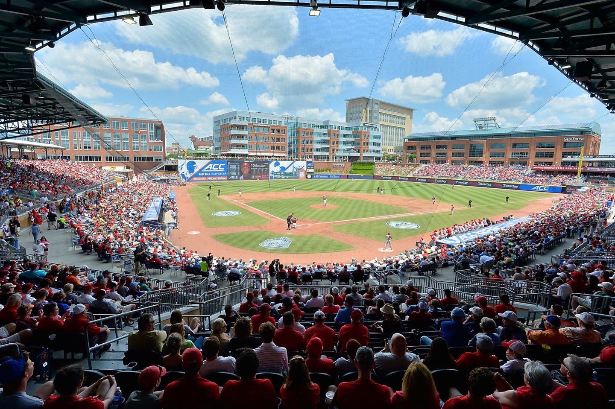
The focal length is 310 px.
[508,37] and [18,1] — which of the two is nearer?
[18,1]

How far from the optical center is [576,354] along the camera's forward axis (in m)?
5.18

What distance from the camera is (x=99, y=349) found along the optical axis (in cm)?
593

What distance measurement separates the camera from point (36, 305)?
21.3ft

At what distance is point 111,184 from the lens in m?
43.8

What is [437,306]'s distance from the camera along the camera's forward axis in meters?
7.38

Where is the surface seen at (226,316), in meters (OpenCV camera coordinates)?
(-1.63, 2.24, 6.26)

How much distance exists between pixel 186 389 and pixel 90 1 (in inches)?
471

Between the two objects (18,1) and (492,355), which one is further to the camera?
(18,1)

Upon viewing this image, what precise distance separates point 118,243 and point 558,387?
67.6 ft

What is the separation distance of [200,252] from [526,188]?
66.2m

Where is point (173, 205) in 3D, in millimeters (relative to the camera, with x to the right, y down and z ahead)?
(-15738, 175, 36625)

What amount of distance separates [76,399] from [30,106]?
28.6 m

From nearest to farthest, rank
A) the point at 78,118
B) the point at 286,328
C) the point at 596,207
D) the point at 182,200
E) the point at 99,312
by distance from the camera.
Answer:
the point at 286,328 → the point at 99,312 → the point at 78,118 → the point at 596,207 → the point at 182,200

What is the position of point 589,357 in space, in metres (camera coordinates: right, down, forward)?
(4.68, 2.55, 5.19)

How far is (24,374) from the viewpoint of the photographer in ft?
10.7

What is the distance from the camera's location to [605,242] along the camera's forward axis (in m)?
16.3

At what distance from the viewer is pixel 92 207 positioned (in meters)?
27.2

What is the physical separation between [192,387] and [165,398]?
0.28 m

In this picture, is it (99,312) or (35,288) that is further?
(35,288)

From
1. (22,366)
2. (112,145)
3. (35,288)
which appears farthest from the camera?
(112,145)

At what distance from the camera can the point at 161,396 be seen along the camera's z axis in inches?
132

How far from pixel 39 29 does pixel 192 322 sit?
10.9 m
